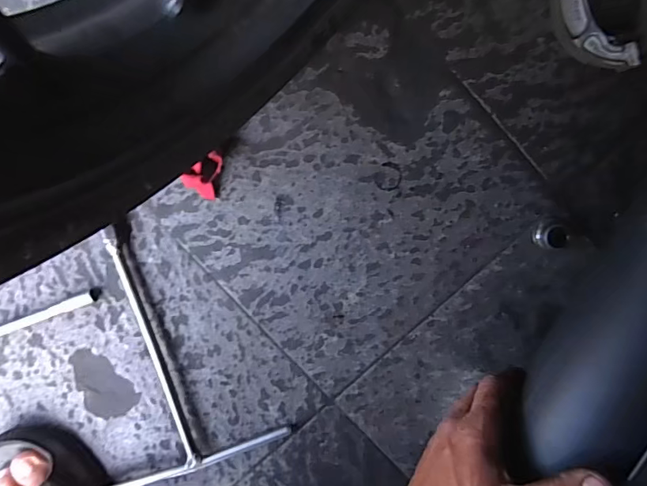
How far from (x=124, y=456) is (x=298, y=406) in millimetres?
182

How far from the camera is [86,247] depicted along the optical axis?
445mm

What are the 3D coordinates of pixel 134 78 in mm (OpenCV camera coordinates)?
(-104, -91, 246)

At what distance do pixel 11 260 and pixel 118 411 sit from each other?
31.3 centimetres

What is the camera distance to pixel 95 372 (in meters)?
0.466

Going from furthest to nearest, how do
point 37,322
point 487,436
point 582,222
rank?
point 37,322 → point 582,222 → point 487,436

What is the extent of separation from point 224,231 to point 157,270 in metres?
0.075

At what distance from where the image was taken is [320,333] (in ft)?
1.459

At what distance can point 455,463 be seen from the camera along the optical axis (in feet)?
0.984

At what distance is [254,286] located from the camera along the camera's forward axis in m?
0.440

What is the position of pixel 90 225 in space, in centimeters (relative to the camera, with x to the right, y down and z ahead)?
(-12.4, -1.0, 24.7)

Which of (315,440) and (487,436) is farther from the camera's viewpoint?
(315,440)

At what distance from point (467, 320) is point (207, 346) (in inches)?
10.10

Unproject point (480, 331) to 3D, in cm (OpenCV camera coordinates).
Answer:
(15.5, 8.6, 43.2)

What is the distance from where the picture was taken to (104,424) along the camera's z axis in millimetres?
473

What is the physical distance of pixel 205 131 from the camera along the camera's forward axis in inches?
11.46

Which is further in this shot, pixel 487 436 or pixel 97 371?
pixel 97 371

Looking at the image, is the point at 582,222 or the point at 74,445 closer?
the point at 582,222

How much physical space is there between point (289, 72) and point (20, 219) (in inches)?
7.82

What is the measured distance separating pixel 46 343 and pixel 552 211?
1.664ft

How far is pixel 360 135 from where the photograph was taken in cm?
40.7

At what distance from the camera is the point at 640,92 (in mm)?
382

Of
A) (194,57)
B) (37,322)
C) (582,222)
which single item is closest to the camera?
(194,57)
